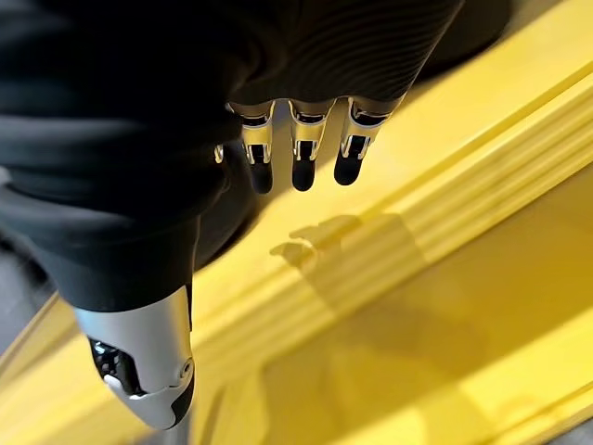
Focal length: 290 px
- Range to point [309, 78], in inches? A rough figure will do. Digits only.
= 3
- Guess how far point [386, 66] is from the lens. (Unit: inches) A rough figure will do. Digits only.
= 3
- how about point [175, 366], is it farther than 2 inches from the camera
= Yes
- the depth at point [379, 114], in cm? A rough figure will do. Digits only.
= 12
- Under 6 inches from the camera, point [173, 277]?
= Yes
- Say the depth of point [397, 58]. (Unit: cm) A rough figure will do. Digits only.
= 8
